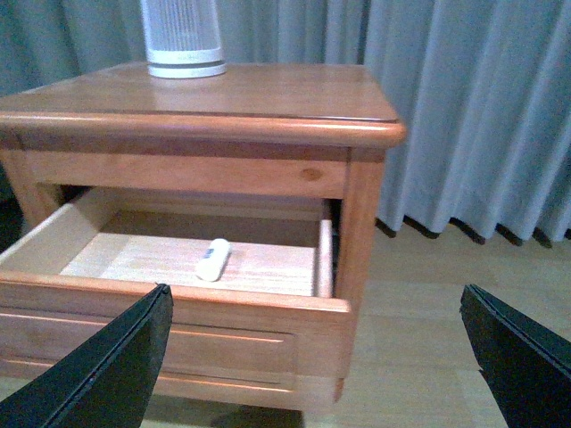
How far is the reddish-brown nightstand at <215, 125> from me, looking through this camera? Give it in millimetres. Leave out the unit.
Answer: 357
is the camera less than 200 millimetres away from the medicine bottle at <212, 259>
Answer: no
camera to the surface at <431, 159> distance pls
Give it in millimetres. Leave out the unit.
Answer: 995
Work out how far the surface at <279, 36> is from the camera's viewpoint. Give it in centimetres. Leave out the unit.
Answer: 83.3
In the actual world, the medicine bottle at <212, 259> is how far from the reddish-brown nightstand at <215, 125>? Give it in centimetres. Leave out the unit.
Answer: 18.1
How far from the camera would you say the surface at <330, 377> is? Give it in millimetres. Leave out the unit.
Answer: 327
